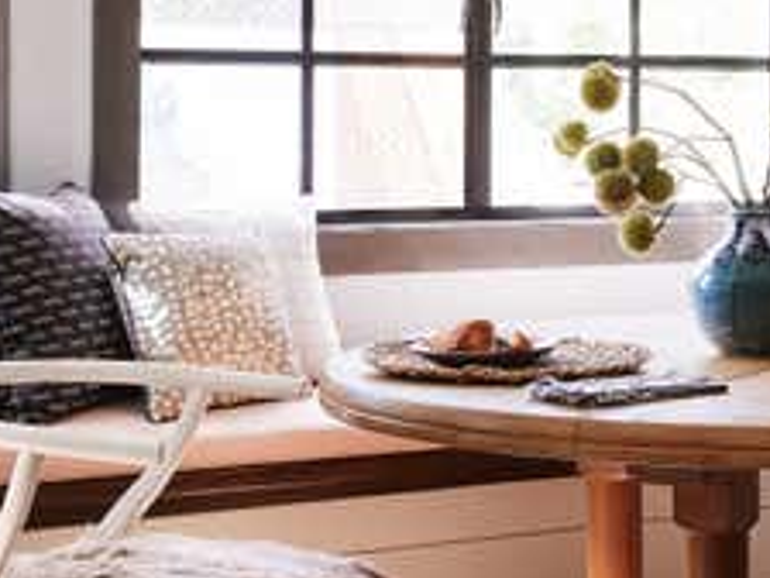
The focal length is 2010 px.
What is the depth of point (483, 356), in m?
2.84
